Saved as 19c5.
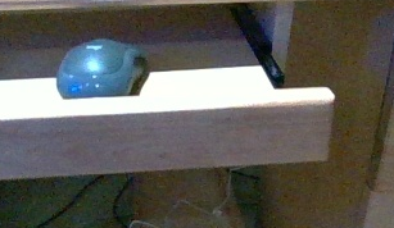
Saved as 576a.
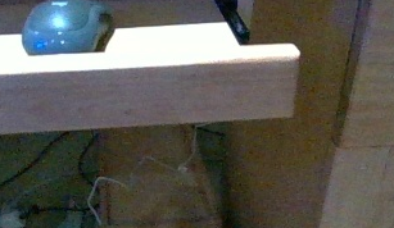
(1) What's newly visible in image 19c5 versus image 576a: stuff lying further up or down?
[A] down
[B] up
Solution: B
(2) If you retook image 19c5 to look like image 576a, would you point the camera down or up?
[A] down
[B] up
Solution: A
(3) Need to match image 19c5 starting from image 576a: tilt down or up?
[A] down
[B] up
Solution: B
